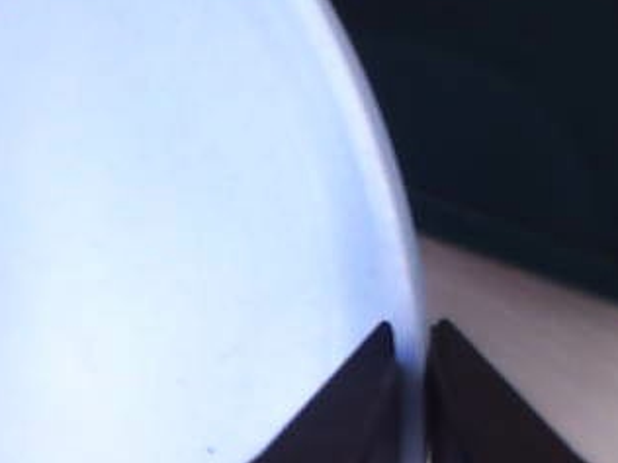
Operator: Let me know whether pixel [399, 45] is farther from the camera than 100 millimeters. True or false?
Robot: true
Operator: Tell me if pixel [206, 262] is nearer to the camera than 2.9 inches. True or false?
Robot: false
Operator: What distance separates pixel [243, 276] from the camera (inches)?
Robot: 6.0 inches
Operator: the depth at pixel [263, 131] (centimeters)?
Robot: 14.1 centimeters
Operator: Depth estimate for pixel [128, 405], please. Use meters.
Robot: 0.175 meters
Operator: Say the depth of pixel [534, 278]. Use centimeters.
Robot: 24.1 centimeters
